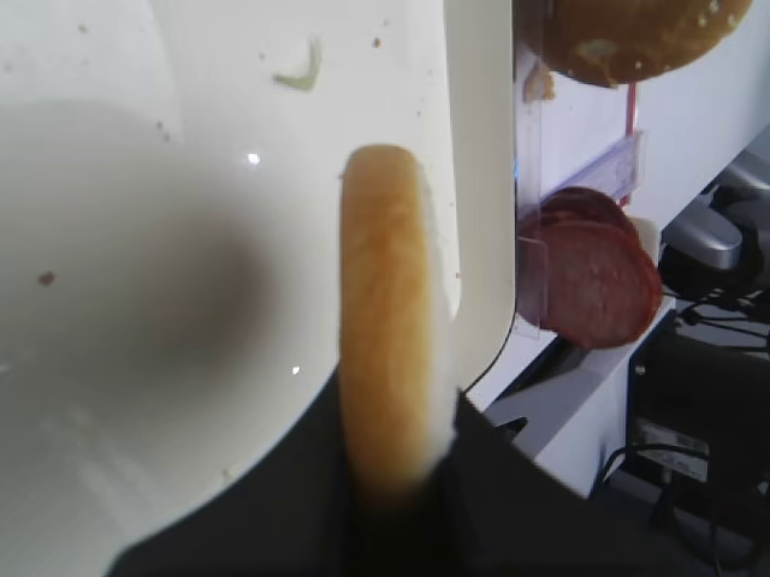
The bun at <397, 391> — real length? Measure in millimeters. 52 millimetres.
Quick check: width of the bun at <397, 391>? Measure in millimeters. 15 millimetres.
